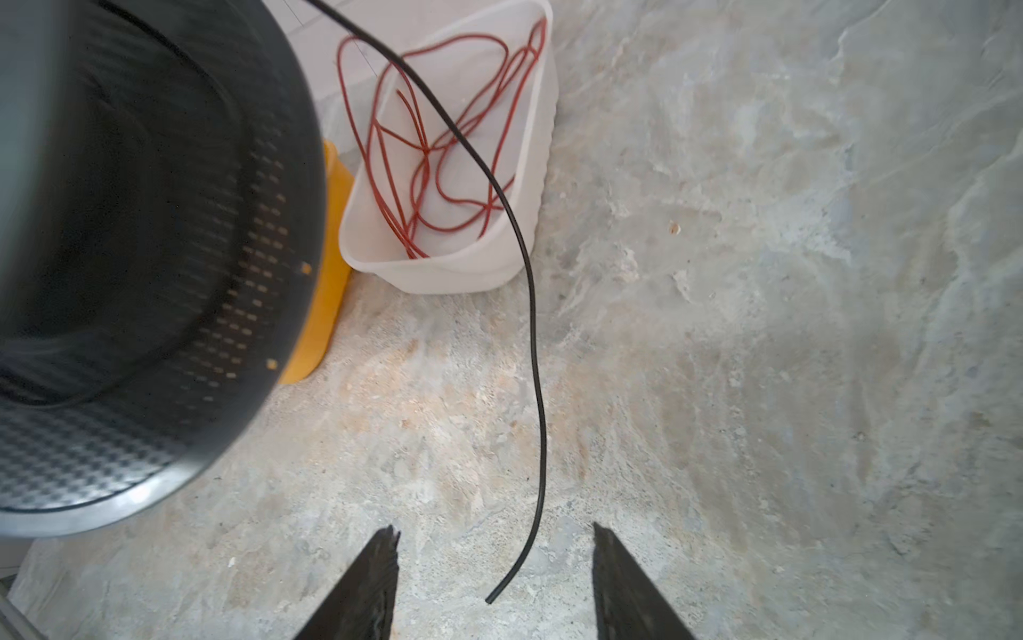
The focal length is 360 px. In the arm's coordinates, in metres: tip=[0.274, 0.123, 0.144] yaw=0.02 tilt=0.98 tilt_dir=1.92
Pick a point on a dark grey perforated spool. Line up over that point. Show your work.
Dark grey perforated spool: pixel (94, 458)
Where the gripper would land: (591, 536)
Offset right in the image ≈ -0.101 m
Offset up in the image ≈ 0.023 m
Image right, in the arm's axes = (cos(yaw), sin(yaw)) = (cos(0.02), sin(0.02)) = (1.000, 0.020)
Image up, in the arm's axes = (-sin(yaw), cos(yaw)) = (-0.020, 1.000)
Move = offset right × image right + offset up × image up = -0.101 × (1.000, 0.020) + 0.023 × (-0.020, 1.000) = (-0.101, 0.021) m
Target = tip + move = (0.274, 0.123) + (-0.101, 0.021) = (0.173, 0.144) m
Length of the move = √((-0.101)² + 0.021²) = 0.103 m
Lined up before moving (within 0.02 m)? 0.103 ≥ 0.02, so no
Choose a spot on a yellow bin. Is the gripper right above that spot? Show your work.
Yellow bin: pixel (332, 278)
Where the gripper would land: (591, 536)
Offset right in the image ≈ -0.218 m
Offset up in the image ≈ 0.210 m
Image right, in the arm's axes = (cos(yaw), sin(yaw)) = (cos(0.02), sin(0.02)) = (1.000, 0.020)
Image up, in the arm's axes = (-sin(yaw), cos(yaw)) = (-0.020, 1.000)
Move = offset right × image right + offset up × image up = -0.218 × (1.000, 0.020) + 0.210 × (-0.020, 1.000) = (-0.222, 0.206) m
Target = tip + move = (0.274, 0.123) + (-0.222, 0.206) = (0.052, 0.329) m
Length of the move = √((-0.222)² + 0.206²) = 0.303 m
Lined up (within 0.02 m)? 0.303 ≥ 0.02, so no
